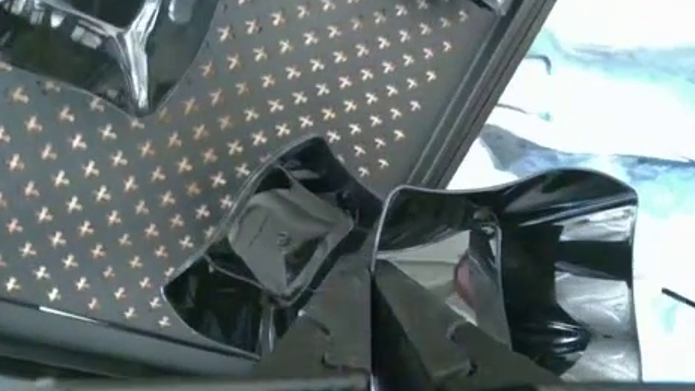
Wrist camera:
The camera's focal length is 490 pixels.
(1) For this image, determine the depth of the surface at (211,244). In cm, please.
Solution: Around 21.4 cm.
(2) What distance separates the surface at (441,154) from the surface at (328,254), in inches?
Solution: ~3.2 in
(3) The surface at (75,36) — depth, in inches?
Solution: 5.9 in from the camera.
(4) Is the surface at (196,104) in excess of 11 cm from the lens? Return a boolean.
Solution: true
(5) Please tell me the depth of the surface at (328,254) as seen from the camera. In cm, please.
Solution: Approximately 23.5 cm.
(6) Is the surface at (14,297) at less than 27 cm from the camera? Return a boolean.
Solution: true
